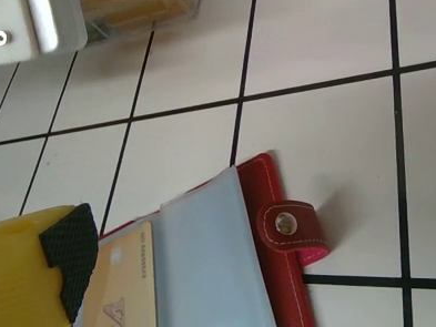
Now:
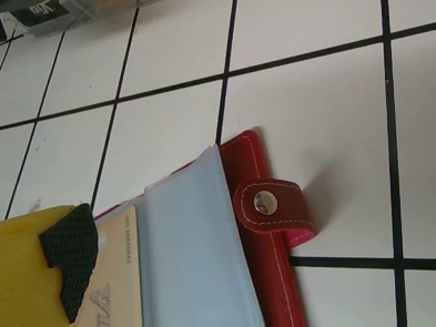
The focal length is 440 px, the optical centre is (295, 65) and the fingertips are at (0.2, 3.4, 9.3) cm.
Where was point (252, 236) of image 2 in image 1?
[269, 254]
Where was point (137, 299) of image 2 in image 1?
[152, 313]
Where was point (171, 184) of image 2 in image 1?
[187, 202]
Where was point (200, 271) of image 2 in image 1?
[216, 286]
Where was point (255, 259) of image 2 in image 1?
[271, 277]
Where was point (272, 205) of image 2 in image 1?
[292, 226]
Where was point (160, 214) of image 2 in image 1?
[175, 230]
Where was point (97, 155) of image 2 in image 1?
[109, 173]
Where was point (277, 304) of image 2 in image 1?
[290, 319]
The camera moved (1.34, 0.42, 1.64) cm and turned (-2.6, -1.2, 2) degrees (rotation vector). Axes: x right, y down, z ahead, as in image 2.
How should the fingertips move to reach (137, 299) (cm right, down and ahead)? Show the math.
Match in image 1: (152, 313)
Lens distortion: small
Without the rotation = (152, 313) rotated by (2.6, 1.2, -2) degrees = (174, 290)
Parallax in x = 174 - 137 = 37 px
Pixels from centre = 174 - 295 = -121 px
Depth = (focal length * move right - pixels from centre * move ahead) / parallax = (440 * 1.34 - (-121) * 1.64) / 37 = (589.6 - (-198.44)) / 37 = 788.04 / 37 = 21.3 cm
Right of the camera: about -7.8 cm
Down from the camera: about 11.5 cm
Offset = (right, down, depth) - fingertips = (-7.8, 11.5, 21.3) - (0.2, 3.4, 9.3) = (-8.0, 8.1, 12.0) cm
Would the fingertips close on that exact spot? no
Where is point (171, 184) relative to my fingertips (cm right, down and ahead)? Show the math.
Match in image 1: (187, 202)
Lens distortion: small
Without the rotation = (187, 202) rotated by (2.6, 1.2, -2) degrees = (202, 183)
Parallax in x = 202 - 171 = 31 px
Pixels from centre = 202 - 295 = -93 px
Depth = (focal length * move right - pixels from centre * move ahead) / parallax = (440 * 1.34 - (-93) * 1.64) / 31 = (589.6 - (-152.52)) / 31 = 742.12 / 31 = 23.9 cm
Right of the camera = (x - centre x) * depth / focal length = (171 - 295) * 23.9 / 440 = -6.7 cm
Down from the camera = (y - centre y) * depth / focal length = (184 - 65) * 23.9 / 440 = 6.5 cm
Offset = (right, down, depth) - fingertips = (-6.7, 6.5, 23.9) - (0.2, 3.4, 9.3) = (-6.9, 3.1, 14.6) cm
Would the fingertips close on that exact spot? no
